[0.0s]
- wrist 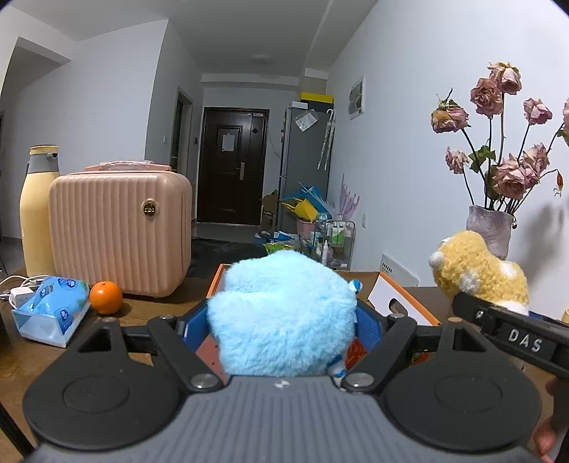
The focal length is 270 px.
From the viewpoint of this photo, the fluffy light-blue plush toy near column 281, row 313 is 12.1 cm away.
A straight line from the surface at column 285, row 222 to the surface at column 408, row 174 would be 191.9 cm long.
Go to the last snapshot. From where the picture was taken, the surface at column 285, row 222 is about 309.4 cm away.
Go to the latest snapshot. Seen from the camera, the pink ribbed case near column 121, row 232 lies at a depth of 41.6 cm.
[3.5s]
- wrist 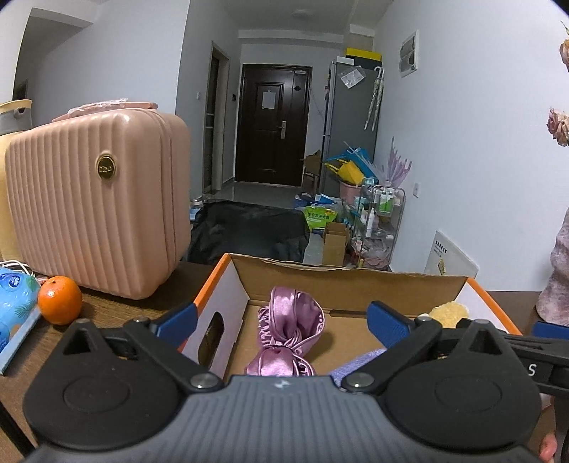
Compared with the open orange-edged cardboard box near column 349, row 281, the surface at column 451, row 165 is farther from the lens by 81.1 cm.
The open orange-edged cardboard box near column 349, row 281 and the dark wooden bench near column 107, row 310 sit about 31.4 cm from each other.
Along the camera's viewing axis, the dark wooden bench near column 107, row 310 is 28.2 cm out.
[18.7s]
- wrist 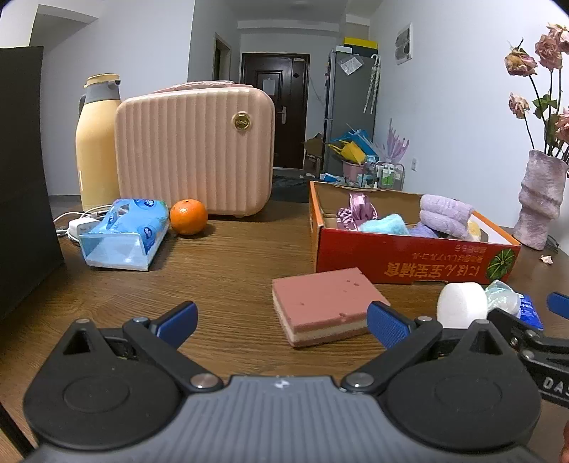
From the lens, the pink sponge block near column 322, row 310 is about 22.9 cm away.
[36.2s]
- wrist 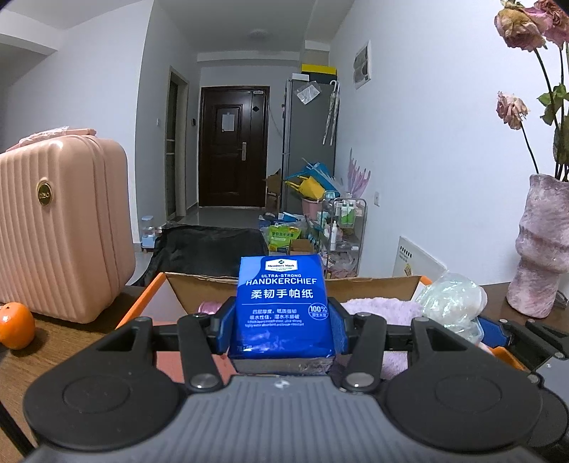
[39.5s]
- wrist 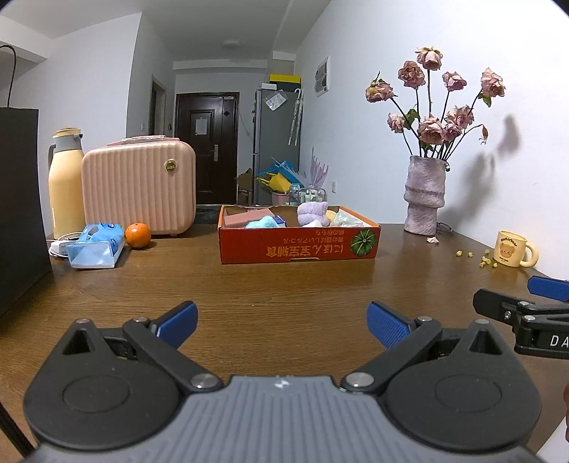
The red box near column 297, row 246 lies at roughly 51.3 cm from the camera.
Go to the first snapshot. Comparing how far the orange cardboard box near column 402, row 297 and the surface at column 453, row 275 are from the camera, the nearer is the surface at column 453, row 275.
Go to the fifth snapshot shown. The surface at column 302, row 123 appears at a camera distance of 302.8 cm.
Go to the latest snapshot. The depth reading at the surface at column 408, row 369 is 6.0 cm.
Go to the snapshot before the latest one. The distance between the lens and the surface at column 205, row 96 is 403.3 cm.
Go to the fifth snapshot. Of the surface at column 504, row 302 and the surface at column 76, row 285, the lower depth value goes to the surface at column 504, row 302.
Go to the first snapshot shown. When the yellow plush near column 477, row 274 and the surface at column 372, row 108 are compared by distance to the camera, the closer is the yellow plush near column 477, row 274.
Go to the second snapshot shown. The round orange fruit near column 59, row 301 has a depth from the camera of 22.3 cm.
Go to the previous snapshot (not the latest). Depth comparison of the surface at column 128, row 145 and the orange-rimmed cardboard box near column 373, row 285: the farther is the surface at column 128, row 145.
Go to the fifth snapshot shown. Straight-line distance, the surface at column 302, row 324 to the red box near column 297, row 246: 20.7 cm.
